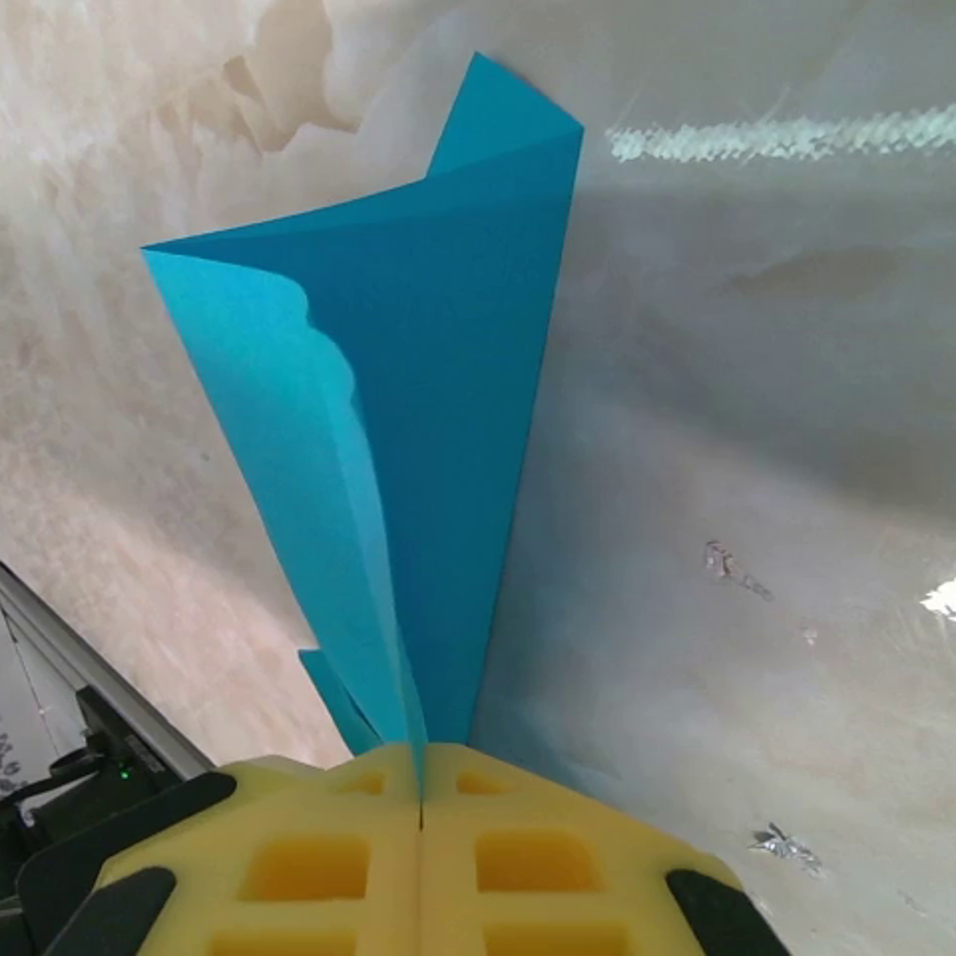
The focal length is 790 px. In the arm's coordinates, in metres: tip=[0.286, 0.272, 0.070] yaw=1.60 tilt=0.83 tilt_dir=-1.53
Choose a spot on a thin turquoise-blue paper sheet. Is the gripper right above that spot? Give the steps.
Thin turquoise-blue paper sheet: pixel (383, 337)
Going straight down, the gripper lands at: (693, 587)
Offset right in the image ≈ -0.035 m
Offset up in the image ≈ 0.043 m
Image right, in the arm's axes = (cos(yaw), sin(yaw)) = (cos(1.60), sin(1.60)) = (-0.029, 1.000)
Image up, in the arm's axes = (-sin(yaw), cos(yaw)) = (-1.000, -0.029)
Move = offset right × image right + offset up × image up = -0.035 × (-0.029, 1.000) + 0.043 × (-1.000, -0.029) = (-0.042, -0.036) m
Target = tip + move = (0.286, 0.272) + (-0.042, -0.036) = (0.244, 0.236) m
Distance to move = √((-0.042)² + (-0.036)²) = 0.055 m
Lined up (within 0.02 m)? 0.055 ≥ 0.02, so no
